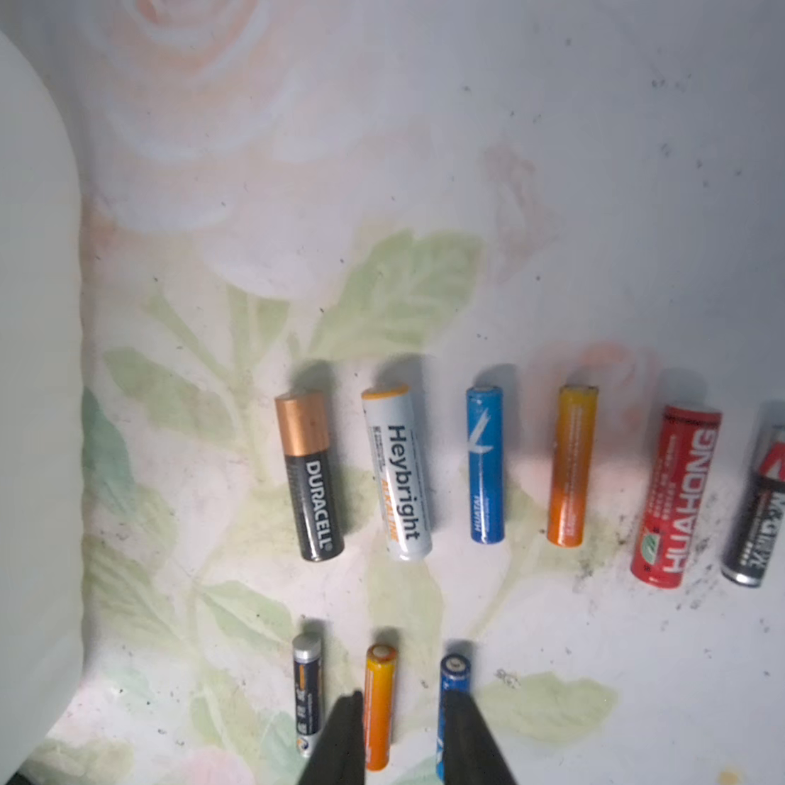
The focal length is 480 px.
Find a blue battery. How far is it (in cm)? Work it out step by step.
Position in the image: (481, 397)
Opposite edges: (484, 386), (486, 543)
Apparent span = √((486 − 484)² + (543 − 386)²) = 157 px
True span ≈ 4.3 cm
Depth = focal length × true span ÷ apparent span = 480 × 4.3 ÷ 157 = 13.1 cm
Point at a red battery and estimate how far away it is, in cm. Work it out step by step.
Position in the image: (690, 430)
Opposite edges: (655, 585), (695, 405)
Apparent span = √((695 − 655)² + (585 − 405)²) = 184 px
True span ≈ 4.8 cm
Depth = focal length × true span ÷ apparent span = 480 × 4.8 ÷ 184 = 12.5 cm
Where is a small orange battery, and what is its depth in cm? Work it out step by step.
Position in the image: (576, 418)
Opposite edges: (564, 547), (579, 385)
Apparent span = √((579 − 564)² + (547 − 385)²) = 163 px
True span ≈ 4.4 cm
Depth = focal length × true span ÷ apparent span = 480 × 4.4 ÷ 163 = 13.0 cm
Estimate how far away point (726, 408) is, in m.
0.133
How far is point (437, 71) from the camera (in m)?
0.121
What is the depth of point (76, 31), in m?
0.130
